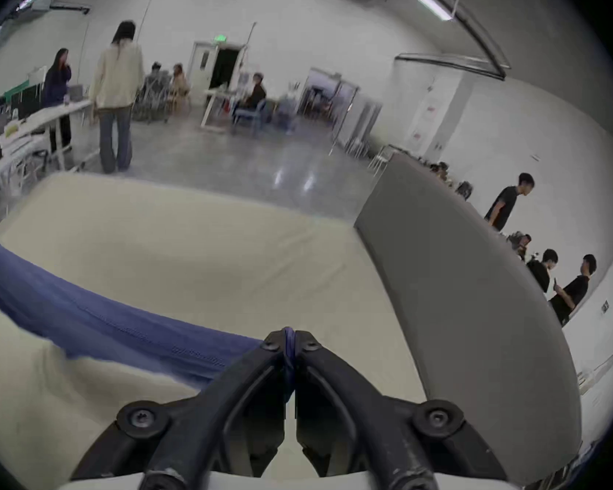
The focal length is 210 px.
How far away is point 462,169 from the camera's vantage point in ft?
17.232

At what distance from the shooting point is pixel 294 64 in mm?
4513

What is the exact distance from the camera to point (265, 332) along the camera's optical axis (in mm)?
545

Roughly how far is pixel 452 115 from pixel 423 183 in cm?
734.1

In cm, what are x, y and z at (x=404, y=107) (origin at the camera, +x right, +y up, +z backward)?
(356.1, 480.4, -584.4)

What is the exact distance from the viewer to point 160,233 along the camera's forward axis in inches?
25.26

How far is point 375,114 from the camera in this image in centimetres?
503.9

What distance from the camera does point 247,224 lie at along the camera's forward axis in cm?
86.6

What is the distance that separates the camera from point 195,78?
4.167 metres

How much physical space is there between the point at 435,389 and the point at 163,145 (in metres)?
3.519

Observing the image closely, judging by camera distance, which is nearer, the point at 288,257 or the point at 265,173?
the point at 288,257

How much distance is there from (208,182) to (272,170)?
1.030 metres

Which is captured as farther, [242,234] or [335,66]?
[335,66]

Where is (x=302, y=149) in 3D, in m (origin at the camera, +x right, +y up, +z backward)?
(-0.065, 2.050, -4.191)

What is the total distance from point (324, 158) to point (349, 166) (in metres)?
0.664

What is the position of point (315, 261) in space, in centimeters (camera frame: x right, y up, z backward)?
(3.9, -6.9, -84.9)

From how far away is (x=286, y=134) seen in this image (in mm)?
4833

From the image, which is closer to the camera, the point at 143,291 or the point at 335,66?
the point at 143,291

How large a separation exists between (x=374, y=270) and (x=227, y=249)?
0.661 meters

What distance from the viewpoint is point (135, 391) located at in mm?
282

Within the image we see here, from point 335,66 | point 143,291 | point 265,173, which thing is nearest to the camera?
point 143,291

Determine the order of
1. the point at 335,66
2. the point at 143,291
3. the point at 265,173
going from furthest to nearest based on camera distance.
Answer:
the point at 335,66 → the point at 265,173 → the point at 143,291

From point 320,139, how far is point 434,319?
6.334 meters
